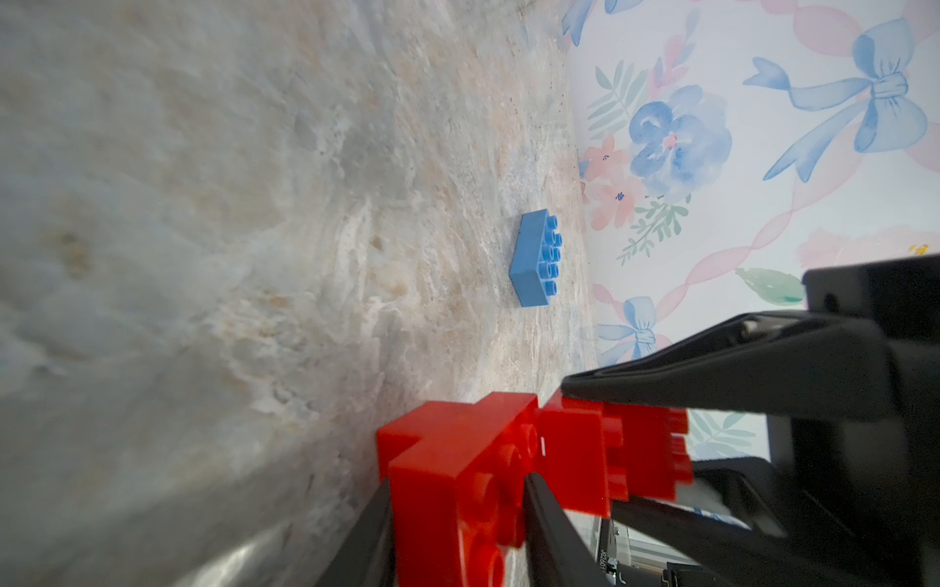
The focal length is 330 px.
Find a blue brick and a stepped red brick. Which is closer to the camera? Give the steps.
Blue brick: pixel (534, 259), depth ≈ 21.4 cm
Stepped red brick: pixel (610, 458), depth ≈ 11.0 cm
Depths: 11.0 < 21.4
Closer: stepped red brick
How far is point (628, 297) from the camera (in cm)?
57.2
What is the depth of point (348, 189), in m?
0.10
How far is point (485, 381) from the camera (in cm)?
17.4
